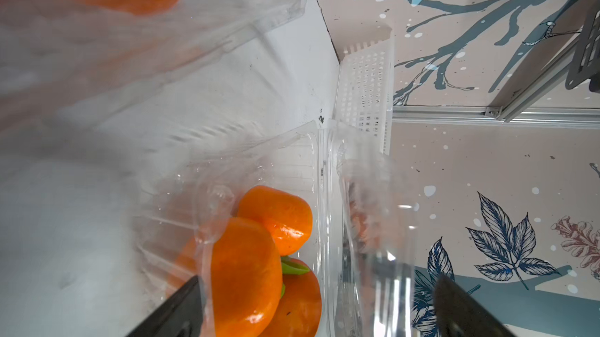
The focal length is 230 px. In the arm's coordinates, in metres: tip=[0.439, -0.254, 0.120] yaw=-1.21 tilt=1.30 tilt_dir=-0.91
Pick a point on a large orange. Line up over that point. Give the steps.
Large orange: pixel (246, 268)
Spot straight below the gripper: (134, 244)
Offset right in the image ≈ 0.017 m
Offset up in the image ≈ -0.015 m
Image right, in the arm's axes = (cos(yaw), sin(yaw)) = (cos(-1.21), sin(-1.21)) = (0.353, -0.936)
Image up, in the arm's axes = (-sin(yaw), cos(yaw)) = (0.936, 0.353)
Move = offset right × image right + offset up × image up = 0.017 × (0.353, -0.936) + (-0.015) × (0.936, 0.353) = (-0.008, -0.021) m
Goal = tip + move = (0.439, -0.254) + (-0.008, -0.021) = (0.431, -0.275) m
Length of the move = √((-0.008)² + (-0.021)²) = 0.022 m
Lined up to begin with (within 0.02 m)? 0.022 ≥ 0.02, so no
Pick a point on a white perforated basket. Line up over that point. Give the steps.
White perforated basket: pixel (364, 91)
Spot straight below the gripper: (134, 244)
Offset right in the image ≈ 0.385 m
Offset up in the image ≈ 0.090 m
Image right, in the arm's axes = (cos(yaw), sin(yaw)) = (cos(-1.21), sin(-1.21)) = (0.353, -0.936)
Image up, in the arm's axes = (-sin(yaw), cos(yaw)) = (0.936, 0.353)
Move = offset right × image right + offset up × image up = 0.385 × (0.353, -0.936) + 0.090 × (0.936, 0.353) = (0.220, -0.329) m
Goal = tip + move = (0.439, -0.254) + (0.220, -0.329) = (0.659, -0.583) m
Length of the move = √(0.220² + (-0.329)²) = 0.396 m
Lined up to begin with (within 0.02 m)? 0.396 ≥ 0.02, so no
